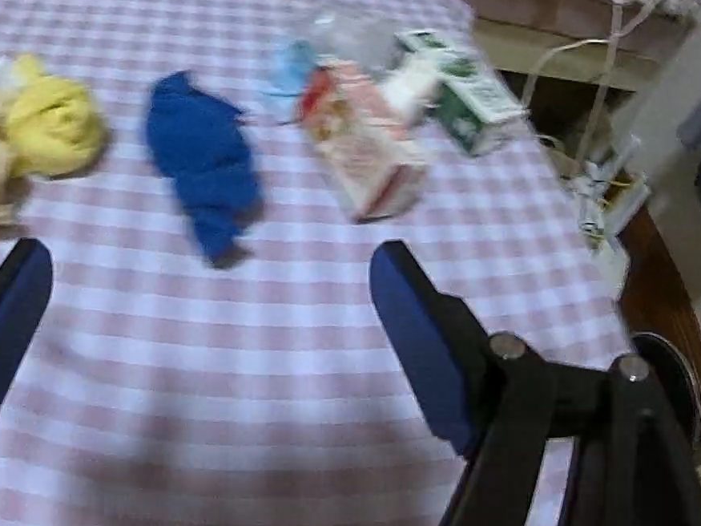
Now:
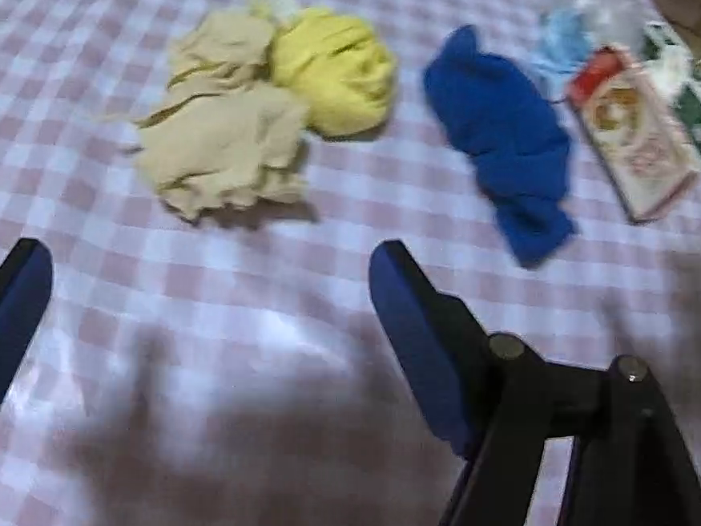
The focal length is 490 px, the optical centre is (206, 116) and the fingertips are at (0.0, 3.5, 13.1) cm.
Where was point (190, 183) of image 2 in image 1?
out of view
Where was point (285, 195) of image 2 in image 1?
out of view
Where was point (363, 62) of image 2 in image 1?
[63, 116]
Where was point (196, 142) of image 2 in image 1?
out of view
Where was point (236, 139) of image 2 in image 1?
out of view
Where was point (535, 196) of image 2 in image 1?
[202, 207]
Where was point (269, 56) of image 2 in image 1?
out of view
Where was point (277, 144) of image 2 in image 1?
out of view
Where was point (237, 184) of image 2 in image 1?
out of view
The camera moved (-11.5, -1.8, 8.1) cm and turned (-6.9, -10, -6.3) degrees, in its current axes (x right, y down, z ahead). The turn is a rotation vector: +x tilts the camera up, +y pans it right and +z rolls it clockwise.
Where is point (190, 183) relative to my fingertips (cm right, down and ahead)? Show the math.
In image 1: out of view, so can't triangulate
Depth by eye ≈ 19.7 cm
Right of the camera = (x - centre x) · depth / focal length = (190 - 206) · 19.7 / 490 = -0.6 cm
Down from the camera = (y - centre y) · depth / focal length = (183 - 116) · 19.7 / 490 = 2.7 cm
From the fingertips = (right, down, depth) - fingertips = (-0.6, 2.7, 19.7) - (0.0, 3.5, 13.1) = (-0.6, -0.8, 6.6) cm
If I closed now, would that point be between the fingertips? no
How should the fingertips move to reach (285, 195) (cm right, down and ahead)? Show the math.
In image 1: out of view, so can't triangulate
Depth by eye ≈ 20.8 cm
Right of the camera = (x - centre x) · depth / focal length = (285 - 206) · 20.8 / 490 = 3.4 cm
Down from the camera = (y - centre y) · depth / focal length = (195 - 116) · 20.8 / 490 = 3.4 cm
From the fingertips = (right, down, depth) - fingertips = (3.4, 3.4, 20.8) - (0.0, 3.5, 13.1) = (3.4, -0.1, 7.7) cm
If I closed now, would that point be between the fingertips? no
